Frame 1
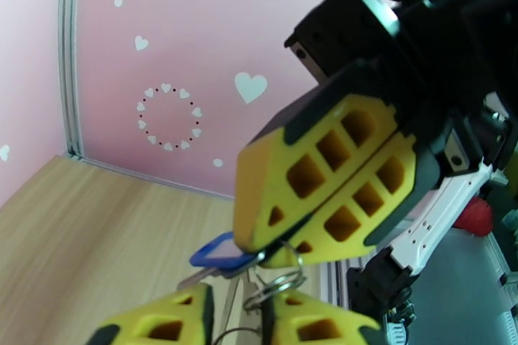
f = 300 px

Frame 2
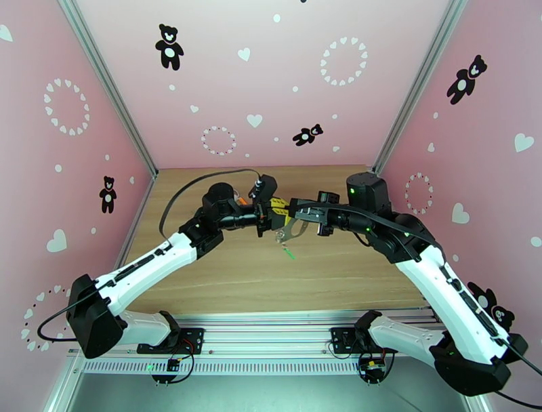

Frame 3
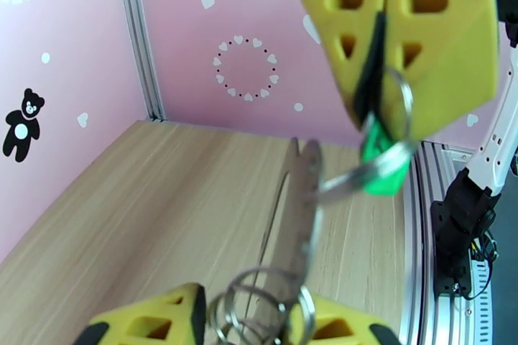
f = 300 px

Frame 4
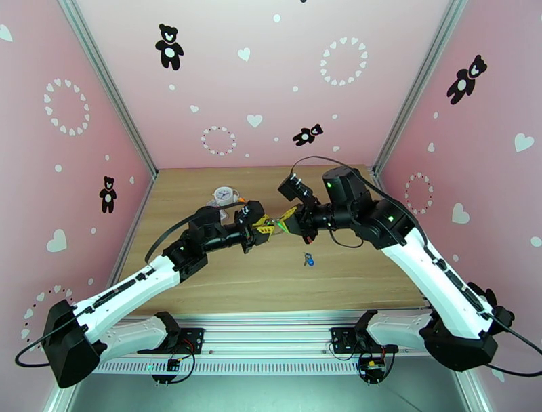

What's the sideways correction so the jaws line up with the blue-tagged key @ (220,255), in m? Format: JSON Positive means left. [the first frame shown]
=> {"left_m": 0.008}
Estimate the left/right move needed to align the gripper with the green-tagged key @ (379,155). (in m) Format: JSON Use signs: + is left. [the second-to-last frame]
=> {"left_m": -0.026}
